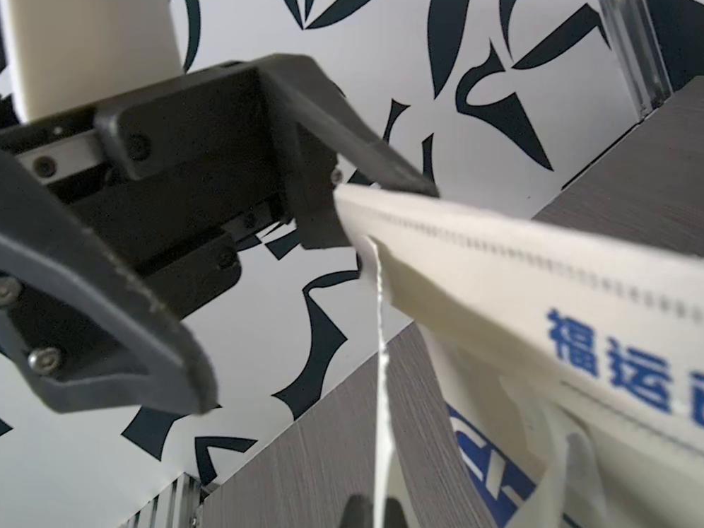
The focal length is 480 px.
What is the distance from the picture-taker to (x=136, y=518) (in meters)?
0.60

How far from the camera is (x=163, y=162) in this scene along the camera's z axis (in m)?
0.14

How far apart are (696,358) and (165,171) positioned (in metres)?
0.14

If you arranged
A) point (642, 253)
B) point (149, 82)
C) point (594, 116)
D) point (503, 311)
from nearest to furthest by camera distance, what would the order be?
point (642, 253), point (503, 311), point (149, 82), point (594, 116)

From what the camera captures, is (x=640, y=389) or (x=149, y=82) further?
(x=149, y=82)

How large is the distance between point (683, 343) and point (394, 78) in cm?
47.7

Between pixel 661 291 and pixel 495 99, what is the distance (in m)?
0.52

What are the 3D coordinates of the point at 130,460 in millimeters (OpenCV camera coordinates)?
(-256, 213, 582)

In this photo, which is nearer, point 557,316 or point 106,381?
point 557,316

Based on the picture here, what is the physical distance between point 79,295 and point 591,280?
96 millimetres

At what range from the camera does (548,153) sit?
0.56 meters

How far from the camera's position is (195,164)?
6.25 inches

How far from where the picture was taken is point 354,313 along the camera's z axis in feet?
1.87

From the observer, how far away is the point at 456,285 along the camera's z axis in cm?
10.3

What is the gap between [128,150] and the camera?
13.5 centimetres

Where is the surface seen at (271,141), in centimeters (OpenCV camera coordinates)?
(-2.9, -4.2, 17.3)

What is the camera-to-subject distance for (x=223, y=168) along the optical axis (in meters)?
0.17

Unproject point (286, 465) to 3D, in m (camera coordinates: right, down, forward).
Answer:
(-0.066, 0.194, 0.504)

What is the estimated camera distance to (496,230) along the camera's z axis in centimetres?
8.3

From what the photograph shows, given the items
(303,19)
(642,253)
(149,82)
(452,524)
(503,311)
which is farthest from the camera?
(303,19)

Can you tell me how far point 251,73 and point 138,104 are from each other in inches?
1.50

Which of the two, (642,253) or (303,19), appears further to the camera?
(303,19)

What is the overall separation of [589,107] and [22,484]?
0.77m
